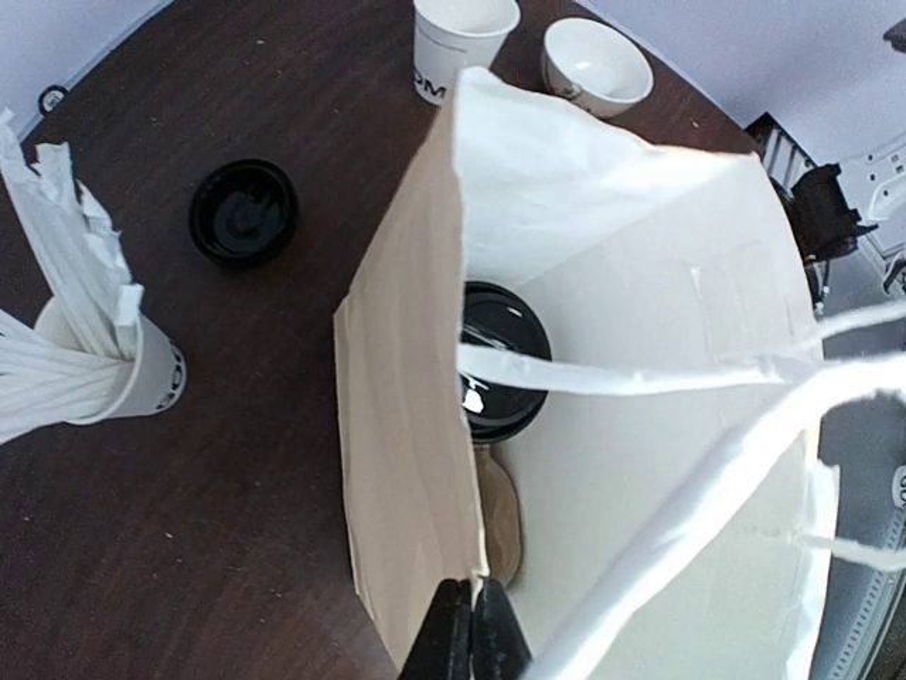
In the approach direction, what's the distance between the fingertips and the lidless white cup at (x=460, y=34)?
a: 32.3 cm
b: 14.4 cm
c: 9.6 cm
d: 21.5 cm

a

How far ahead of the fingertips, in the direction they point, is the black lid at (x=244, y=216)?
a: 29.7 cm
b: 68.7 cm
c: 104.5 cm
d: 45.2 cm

a

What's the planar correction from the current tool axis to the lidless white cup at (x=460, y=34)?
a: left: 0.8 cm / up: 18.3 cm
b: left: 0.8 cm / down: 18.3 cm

a

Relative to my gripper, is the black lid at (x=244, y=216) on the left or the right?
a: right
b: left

b

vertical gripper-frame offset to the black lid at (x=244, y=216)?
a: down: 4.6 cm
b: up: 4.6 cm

b

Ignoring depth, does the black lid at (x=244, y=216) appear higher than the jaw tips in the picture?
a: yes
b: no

a

